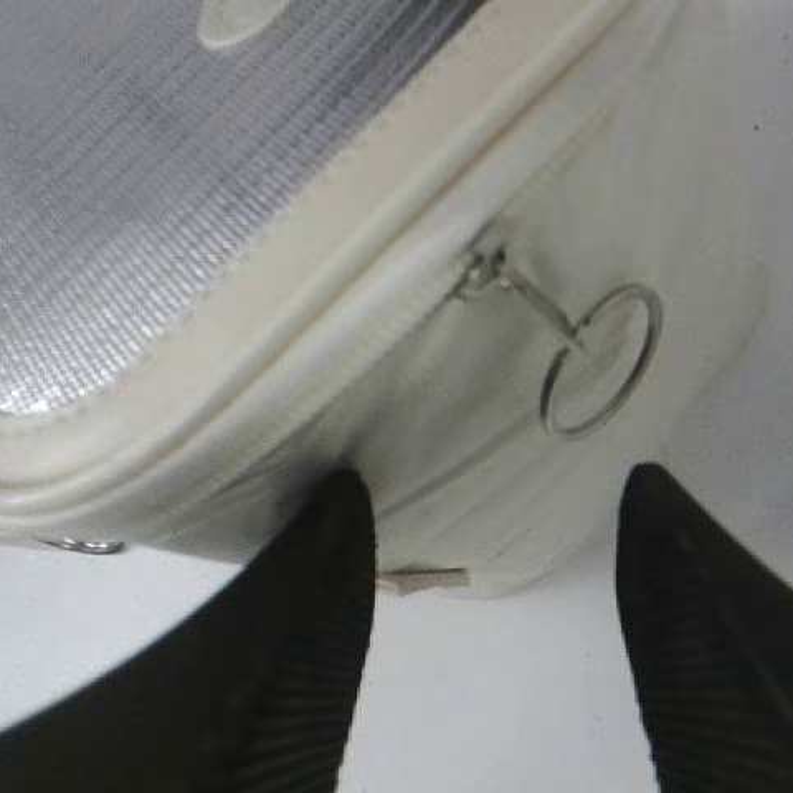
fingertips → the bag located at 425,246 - 0.050 metres.
